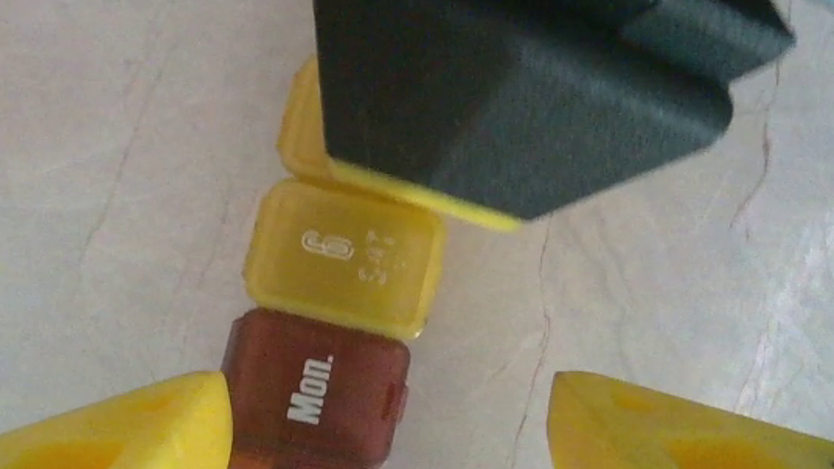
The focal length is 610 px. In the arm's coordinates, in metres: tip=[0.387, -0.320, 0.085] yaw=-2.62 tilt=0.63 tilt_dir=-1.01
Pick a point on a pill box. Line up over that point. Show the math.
Pill box: at (348, 257)
Going straight down, the gripper lands at: (393, 369)
Error right in the picture ≈ -0.009 m
Error up in the picture ≈ 0.024 m
Picture right, in the arm's axes = (cos(yaw), sin(yaw)) = (cos(-2.62), sin(-2.62)) = (-0.867, -0.498)
Picture up, in the arm's axes = (-sin(yaw), cos(yaw)) = (0.498, -0.867)
Move = error right × picture right + error up × picture up = -0.009 × (-0.867, -0.498) + 0.024 × (0.498, -0.867) = (0.020, -0.016) m
Target = tip + move = (0.387, -0.320) + (0.020, -0.016) = (0.407, -0.336) m
Length of the move = √(0.020² + (-0.016)²) = 0.026 m
Lined up before the move (within 0.02 m)? 0.026 ≥ 0.02, so no
